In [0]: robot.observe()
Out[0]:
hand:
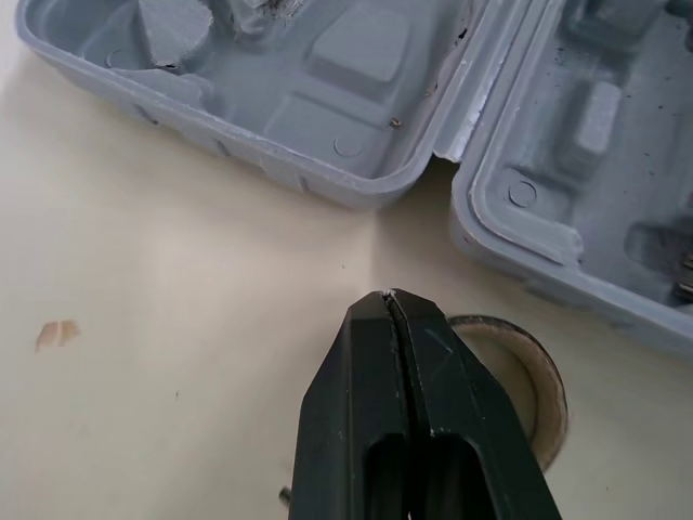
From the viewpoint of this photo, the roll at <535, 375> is 3.9 inches away.
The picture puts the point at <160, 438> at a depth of 4.1 inches.
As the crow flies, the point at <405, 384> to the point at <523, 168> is 2.9 inches.
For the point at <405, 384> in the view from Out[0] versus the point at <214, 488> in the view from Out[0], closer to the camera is the point at <405, 384> in the view from Out[0].
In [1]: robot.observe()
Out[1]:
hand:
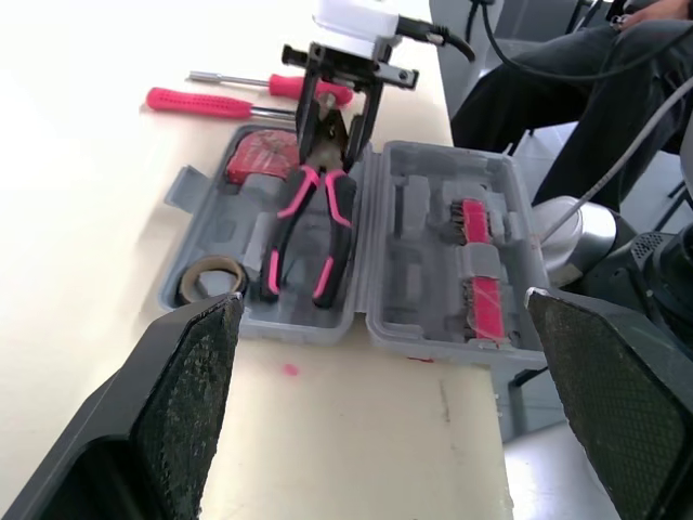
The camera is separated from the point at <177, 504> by 2.6 inches.
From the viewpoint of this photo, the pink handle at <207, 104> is 15.9 inches away.
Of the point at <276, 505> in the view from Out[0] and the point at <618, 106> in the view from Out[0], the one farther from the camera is the point at <618, 106> in the view from Out[0].
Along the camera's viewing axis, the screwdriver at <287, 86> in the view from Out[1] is 17.0 inches out.
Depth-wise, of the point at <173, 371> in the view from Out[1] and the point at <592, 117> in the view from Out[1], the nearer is the point at <173, 371> in the view from Out[1].
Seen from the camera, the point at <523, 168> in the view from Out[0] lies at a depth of 4.4 inches.
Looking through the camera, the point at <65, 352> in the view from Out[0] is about 4.4 inches away.
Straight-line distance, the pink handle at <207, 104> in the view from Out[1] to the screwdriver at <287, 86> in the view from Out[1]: 3.3 inches.
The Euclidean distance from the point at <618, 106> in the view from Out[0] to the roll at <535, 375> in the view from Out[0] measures 3.2 inches.
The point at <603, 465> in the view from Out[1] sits 2.9 inches from the camera.
